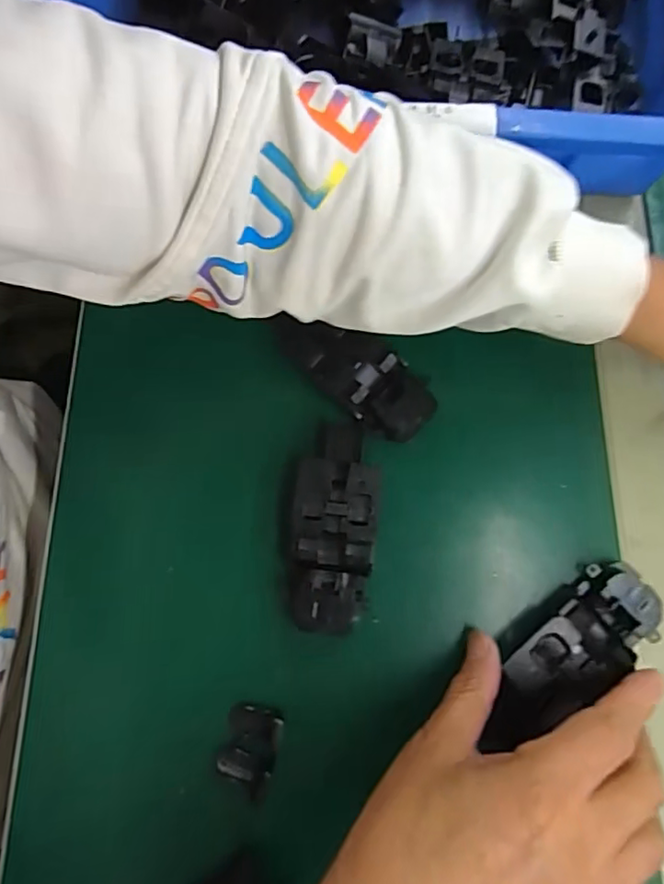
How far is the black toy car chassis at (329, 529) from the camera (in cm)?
29.9
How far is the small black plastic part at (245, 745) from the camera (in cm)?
27.0
